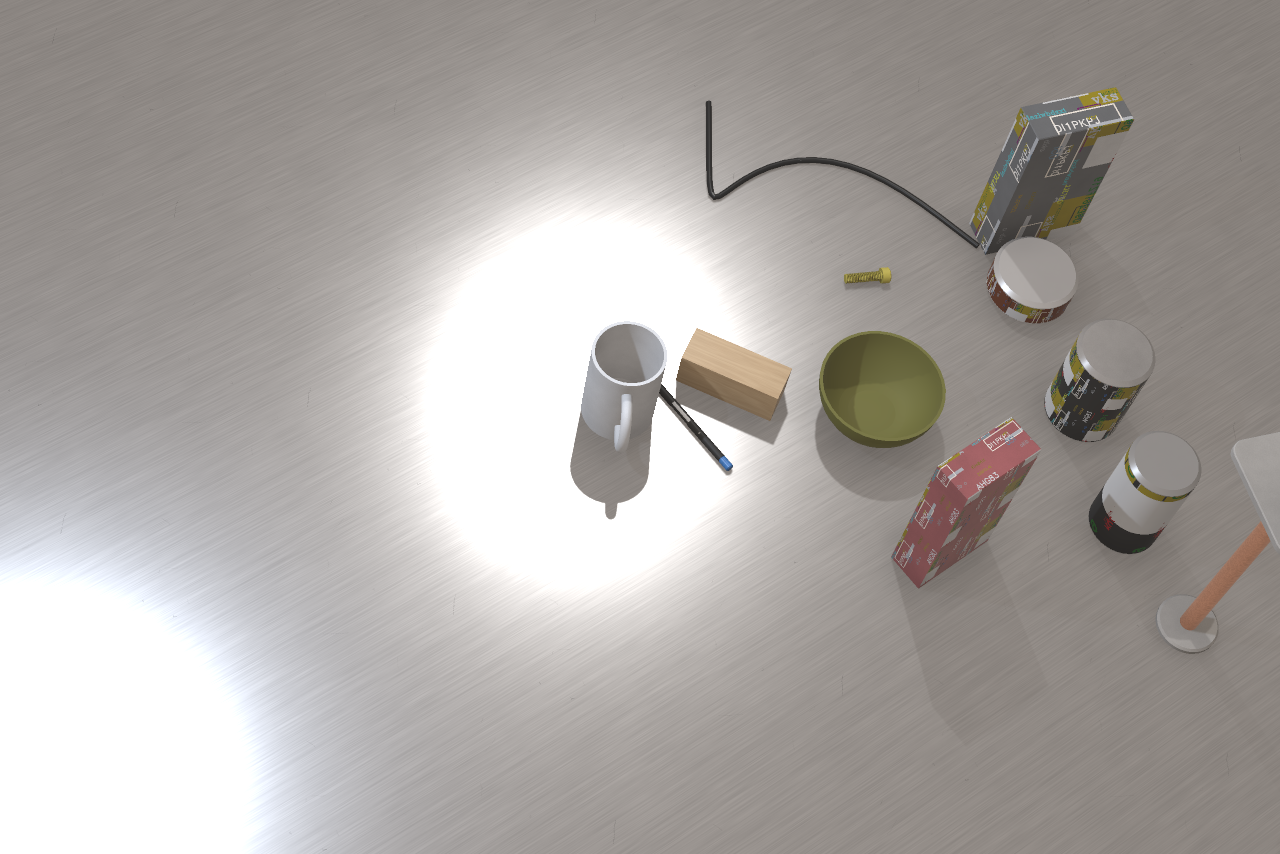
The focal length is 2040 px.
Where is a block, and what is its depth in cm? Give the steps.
Pixel: (733, 374)
Edges: (684, 353), (781, 395)
Size in the image = √((781 − 684)² + (395 − 353)²) = 106 px
Real size ≈ 9.8 cm
Depth = focal length × real size / size in the image = 2040 × 9.8 / 106 = 188.6 cm
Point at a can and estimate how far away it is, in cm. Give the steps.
Pixel: (1032, 280)
Edges: (994, 261), (1071, 299)
Size in the image = √((1071 − 994)² + (299 − 261)²) = 86 px
Real size ≈ 8.3 cm
Depth = focal length × real size / size in the image = 2040 × 8.3 / 86 = 196.9 cm
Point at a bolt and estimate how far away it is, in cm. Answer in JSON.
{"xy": [869, 276], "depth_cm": 199.1}
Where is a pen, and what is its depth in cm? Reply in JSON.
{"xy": [695, 428], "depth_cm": 188.5}
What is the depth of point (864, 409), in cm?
192.2
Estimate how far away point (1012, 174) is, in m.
1.940
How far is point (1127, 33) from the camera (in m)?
2.208
